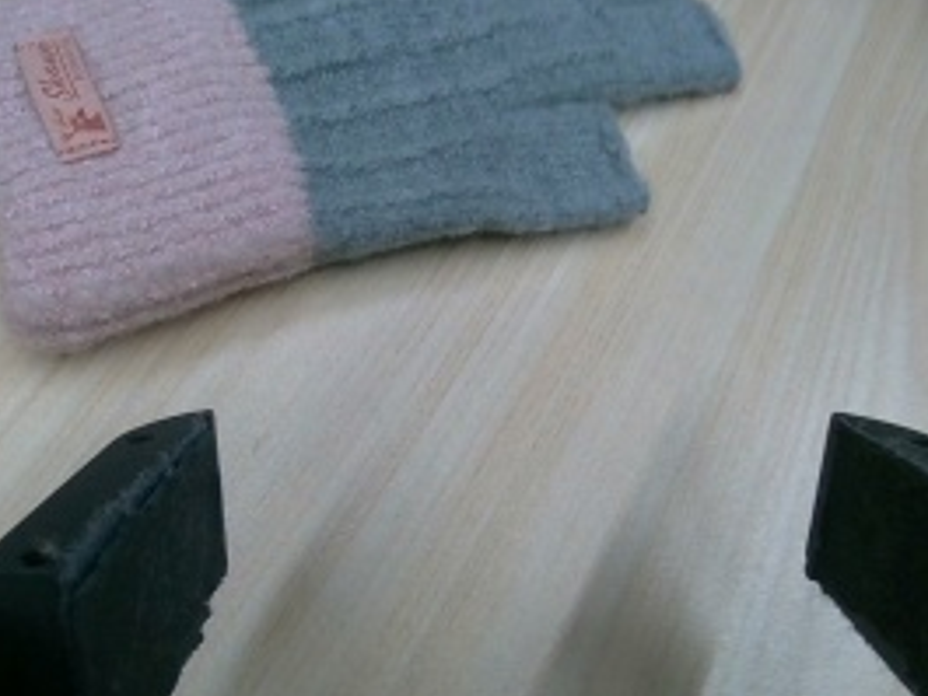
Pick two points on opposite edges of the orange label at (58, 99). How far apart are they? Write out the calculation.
Actual size: about 1.1 cm
Edges: (35, 110), (92, 85)
Size in the image = sqrt((92 - 35)^2 + (110 - 85)^2) = 62 px
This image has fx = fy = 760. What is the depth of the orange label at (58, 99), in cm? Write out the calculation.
Depth = focal length * actual size / size in the image = 760 * 1.1 / 62 = 13.5 cm
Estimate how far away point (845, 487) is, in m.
0.088
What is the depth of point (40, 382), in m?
0.131
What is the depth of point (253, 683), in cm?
11.3
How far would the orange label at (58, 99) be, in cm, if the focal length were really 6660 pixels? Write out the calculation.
Depth = focal length * actual size / size in the image = 6660 * 1.1 / 62 = 118.2 cm
